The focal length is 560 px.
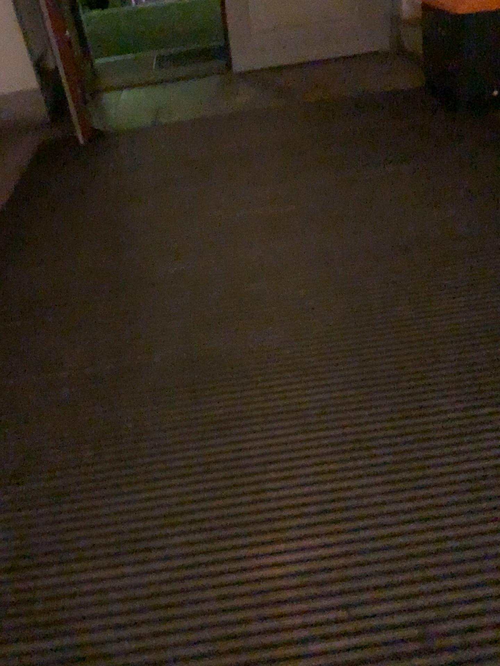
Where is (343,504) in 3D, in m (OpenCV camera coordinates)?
(0.26, 0.49, 1.53)

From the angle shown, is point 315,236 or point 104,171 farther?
point 104,171

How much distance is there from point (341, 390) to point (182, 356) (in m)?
0.62

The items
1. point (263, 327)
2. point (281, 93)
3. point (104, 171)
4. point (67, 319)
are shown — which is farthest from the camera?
point (281, 93)

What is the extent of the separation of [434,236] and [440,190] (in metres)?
0.51

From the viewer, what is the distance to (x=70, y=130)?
15.5 ft

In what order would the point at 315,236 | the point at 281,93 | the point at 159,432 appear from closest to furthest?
the point at 159,432 < the point at 315,236 < the point at 281,93

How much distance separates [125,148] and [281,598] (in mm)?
3614

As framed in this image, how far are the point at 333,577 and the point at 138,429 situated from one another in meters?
0.80

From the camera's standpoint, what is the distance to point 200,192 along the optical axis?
3.35 metres

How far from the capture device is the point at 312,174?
3.36 metres

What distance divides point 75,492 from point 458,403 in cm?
122

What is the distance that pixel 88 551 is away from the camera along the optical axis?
1.51 meters

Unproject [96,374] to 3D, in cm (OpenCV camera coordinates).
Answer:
(-57, 18, 210)

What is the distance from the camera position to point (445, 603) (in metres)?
1.30

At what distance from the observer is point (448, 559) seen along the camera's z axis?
1.38m

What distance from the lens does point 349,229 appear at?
277 centimetres

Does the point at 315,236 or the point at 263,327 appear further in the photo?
the point at 315,236

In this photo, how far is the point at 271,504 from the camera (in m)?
1.56

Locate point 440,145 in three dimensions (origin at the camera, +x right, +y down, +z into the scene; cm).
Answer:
(119, -113, 349)

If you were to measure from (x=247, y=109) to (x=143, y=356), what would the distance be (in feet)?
10.1

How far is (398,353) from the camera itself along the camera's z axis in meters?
1.99

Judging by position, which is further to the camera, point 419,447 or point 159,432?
point 159,432
